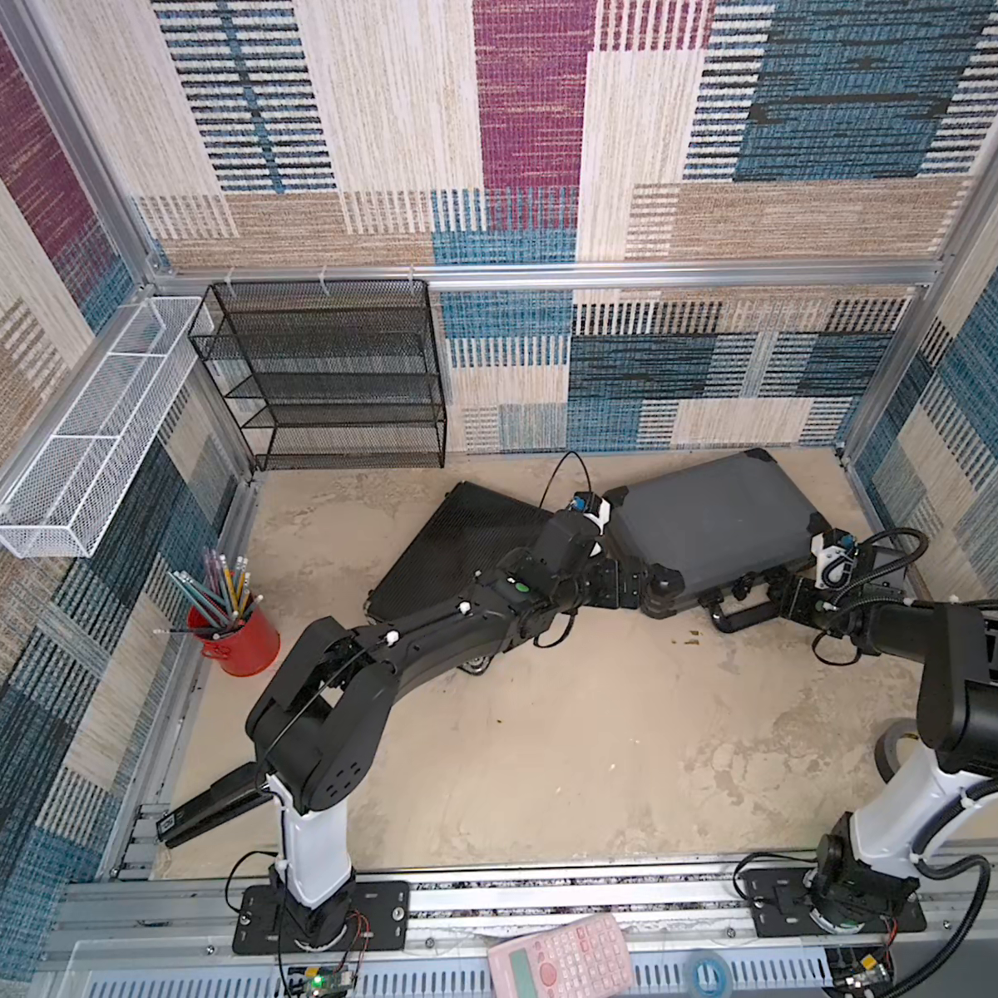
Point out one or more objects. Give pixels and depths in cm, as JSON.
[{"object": "grey poker set case", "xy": [720, 525], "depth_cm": 99.2}, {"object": "blue tape roll", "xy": [710, 976], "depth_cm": 71.2}, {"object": "black stapler", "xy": [211, 808], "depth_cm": 79.7}, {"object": "bundle of coloured pencils", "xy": [233, 602], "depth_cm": 90.4}, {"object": "pink calculator", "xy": [587, 959], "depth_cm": 71.0}, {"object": "white wire mesh basket", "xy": [71, 491], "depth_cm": 72.6}]
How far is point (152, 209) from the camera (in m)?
0.881
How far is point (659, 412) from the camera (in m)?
1.209
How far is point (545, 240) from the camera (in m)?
0.932
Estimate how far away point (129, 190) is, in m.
0.861
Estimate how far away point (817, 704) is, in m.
0.914
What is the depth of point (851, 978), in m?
0.723
